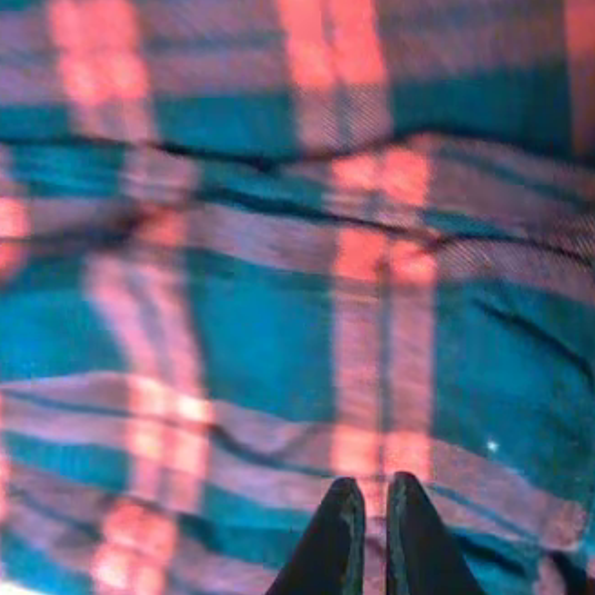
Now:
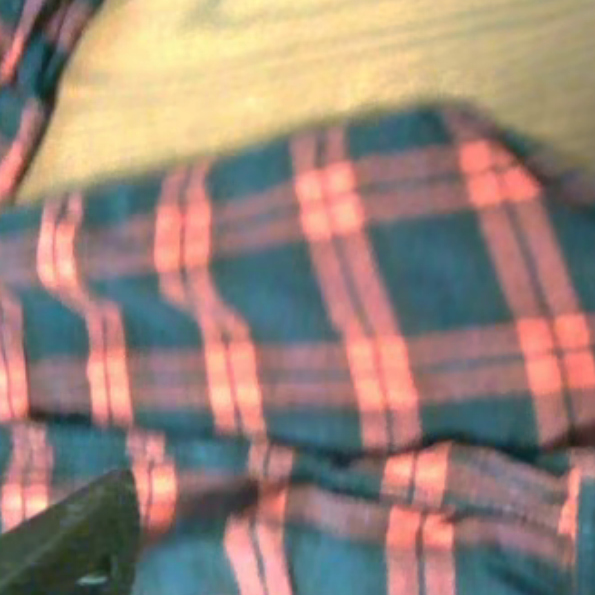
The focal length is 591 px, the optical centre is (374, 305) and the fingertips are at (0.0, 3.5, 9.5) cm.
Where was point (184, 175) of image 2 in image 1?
out of view
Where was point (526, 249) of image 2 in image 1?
out of view
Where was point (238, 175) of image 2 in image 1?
out of view
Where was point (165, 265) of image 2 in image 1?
out of view
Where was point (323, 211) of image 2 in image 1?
out of view
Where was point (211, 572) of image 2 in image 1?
[79, 333]
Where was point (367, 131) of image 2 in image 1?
out of view
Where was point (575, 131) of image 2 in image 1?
out of view
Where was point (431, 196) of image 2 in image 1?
out of view
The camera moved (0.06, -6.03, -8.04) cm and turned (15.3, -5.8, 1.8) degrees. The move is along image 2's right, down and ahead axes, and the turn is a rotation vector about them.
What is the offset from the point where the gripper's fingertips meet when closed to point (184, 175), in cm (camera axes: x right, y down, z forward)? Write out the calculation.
In image 1: out of view, so can't triangulate
Depth ≈ 29.7 cm
Right of the camera = (x - centre x) * depth / focal length = (184 - 374) * 29.7 / 591 = -9.5 cm
Down from the camera = (y - centre y) * depth / focal length = (175 - 305) * 29.7 / 591 = -6.5 cm
From the fingertips = (right, down, depth) - fingertips = (-9.5, -6.5, 29.7) - (0.0, 3.5, 9.5) = (-9.5, -10.0, 20.2) cm
Is that point where the fingertips would close? no
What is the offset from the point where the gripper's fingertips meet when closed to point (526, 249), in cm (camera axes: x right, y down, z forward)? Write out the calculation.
In image 1: out of view, so can't triangulate
Depth ≈ 24.2 cm
Right of the camera = (x - centre x) * depth / focal length = (526 - 374) * 24.2 / 591 = 6.2 cm
Down from the camera = (y - centre y) * depth / focal length = (249 - 305) * 24.2 / 591 = -2.3 cm
From the fingertips = (right, down, depth) - fingertips = (6.2, -2.3, 24.2) - (0.0, 3.5, 9.5) = (6.2, -5.8, 14.7) cm
Is that point where the fingertips would close? no
